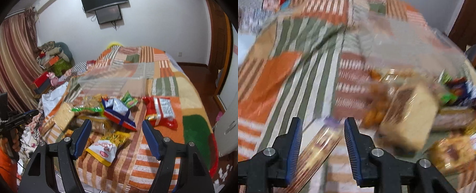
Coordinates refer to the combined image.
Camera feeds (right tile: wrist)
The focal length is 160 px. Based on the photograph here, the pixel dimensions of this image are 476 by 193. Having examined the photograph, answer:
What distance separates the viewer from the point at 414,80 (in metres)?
0.254

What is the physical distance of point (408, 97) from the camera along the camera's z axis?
7.43 inches

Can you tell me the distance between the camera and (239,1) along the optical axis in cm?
62.4

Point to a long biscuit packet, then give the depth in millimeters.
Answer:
(316, 153), 173 millimeters

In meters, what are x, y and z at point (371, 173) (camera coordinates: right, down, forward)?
(0.009, 0.037, 0.071)

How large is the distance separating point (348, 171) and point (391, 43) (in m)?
0.359

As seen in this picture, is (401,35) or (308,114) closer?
(308,114)

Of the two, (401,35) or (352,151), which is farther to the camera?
(401,35)

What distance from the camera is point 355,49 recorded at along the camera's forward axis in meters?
0.352

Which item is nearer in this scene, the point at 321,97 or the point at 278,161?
the point at 278,161

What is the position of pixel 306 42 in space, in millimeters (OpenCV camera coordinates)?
(-105, -116, 315)

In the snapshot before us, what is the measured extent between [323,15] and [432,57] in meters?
0.369

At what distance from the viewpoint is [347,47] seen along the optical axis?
13.70 inches

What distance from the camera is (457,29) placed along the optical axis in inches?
74.88

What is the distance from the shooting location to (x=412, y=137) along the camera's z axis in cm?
17.7

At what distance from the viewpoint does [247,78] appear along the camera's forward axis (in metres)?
0.297

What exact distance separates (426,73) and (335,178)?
286 millimetres

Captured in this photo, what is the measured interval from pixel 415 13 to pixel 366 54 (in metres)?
0.587
